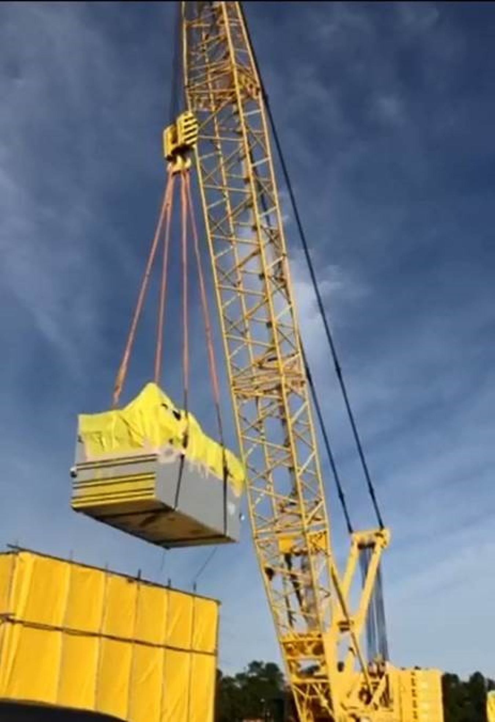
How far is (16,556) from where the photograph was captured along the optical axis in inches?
779

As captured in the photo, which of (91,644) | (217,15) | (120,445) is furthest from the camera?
(217,15)

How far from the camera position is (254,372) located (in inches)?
1125

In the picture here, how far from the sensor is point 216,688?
86.0 ft

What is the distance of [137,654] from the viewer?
23.0m

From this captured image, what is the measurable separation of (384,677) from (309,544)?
538 centimetres

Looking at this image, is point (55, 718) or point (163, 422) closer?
point (163, 422)

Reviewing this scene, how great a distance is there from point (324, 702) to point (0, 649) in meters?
13.1

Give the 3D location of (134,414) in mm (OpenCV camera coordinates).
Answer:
(-2232, 1067, 17062)

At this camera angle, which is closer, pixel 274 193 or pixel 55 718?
pixel 55 718

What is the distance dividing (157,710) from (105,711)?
7.85 ft

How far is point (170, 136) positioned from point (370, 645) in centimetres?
1846

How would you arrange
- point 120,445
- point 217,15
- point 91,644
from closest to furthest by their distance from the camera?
1. point 120,445
2. point 91,644
3. point 217,15

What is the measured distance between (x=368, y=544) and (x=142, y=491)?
1760 centimetres

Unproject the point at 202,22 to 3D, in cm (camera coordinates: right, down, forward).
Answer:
(-130, -987, 2511)

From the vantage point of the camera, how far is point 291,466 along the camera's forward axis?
28078 mm

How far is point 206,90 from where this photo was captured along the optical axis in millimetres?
27297

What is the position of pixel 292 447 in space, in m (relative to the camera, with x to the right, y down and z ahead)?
(1.46, 2.80, 27.92)

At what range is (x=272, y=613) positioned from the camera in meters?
28.7

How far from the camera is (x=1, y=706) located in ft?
67.1

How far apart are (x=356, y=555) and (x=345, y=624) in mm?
3052

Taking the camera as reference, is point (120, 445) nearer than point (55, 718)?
Yes

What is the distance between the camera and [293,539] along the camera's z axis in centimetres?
2867
